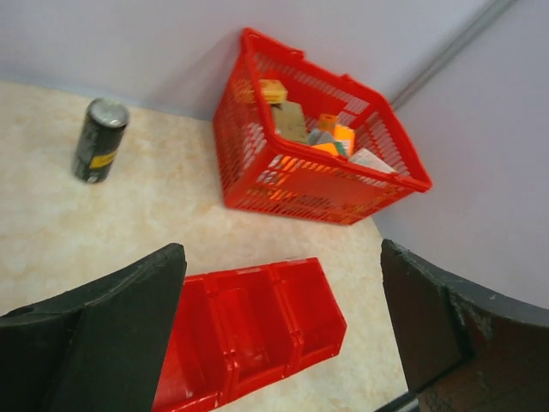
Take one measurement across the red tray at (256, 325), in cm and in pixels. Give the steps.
Actual span: about 17.7 cm
Edge pixels: (234, 270), (253, 390)
Apparent span = sqrt((253 - 234)^2 + (390 - 270)^2) = 121 px
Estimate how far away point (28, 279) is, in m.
0.443
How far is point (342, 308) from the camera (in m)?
0.735
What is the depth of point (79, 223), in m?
0.519
